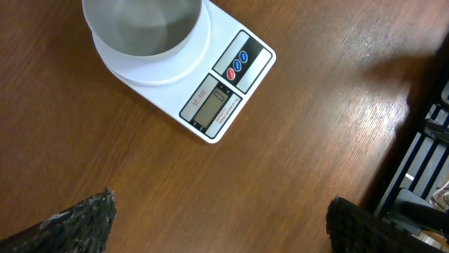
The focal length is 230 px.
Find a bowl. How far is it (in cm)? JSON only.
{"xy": [143, 28], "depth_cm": 27.2}
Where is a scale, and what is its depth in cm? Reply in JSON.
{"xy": [224, 91], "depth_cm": 29.9}
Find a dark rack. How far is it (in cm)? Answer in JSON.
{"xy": [421, 161], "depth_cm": 30.8}
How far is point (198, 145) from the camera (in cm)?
31.1
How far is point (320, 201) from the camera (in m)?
0.32
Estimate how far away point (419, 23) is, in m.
0.34
